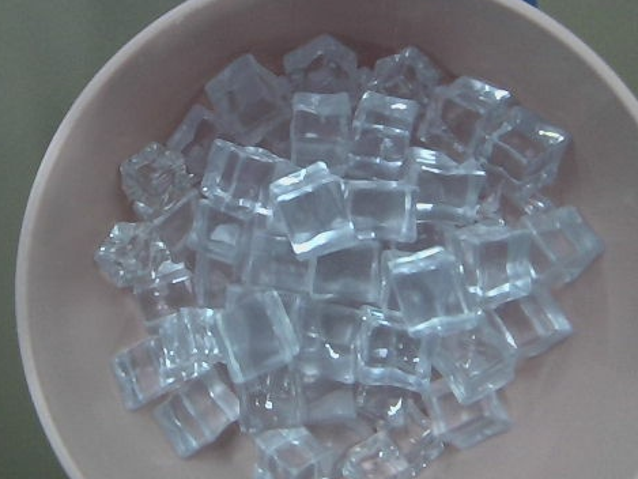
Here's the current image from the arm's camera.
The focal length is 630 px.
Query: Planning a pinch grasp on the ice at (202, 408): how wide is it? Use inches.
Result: 1.1
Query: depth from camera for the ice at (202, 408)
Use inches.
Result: 9.3
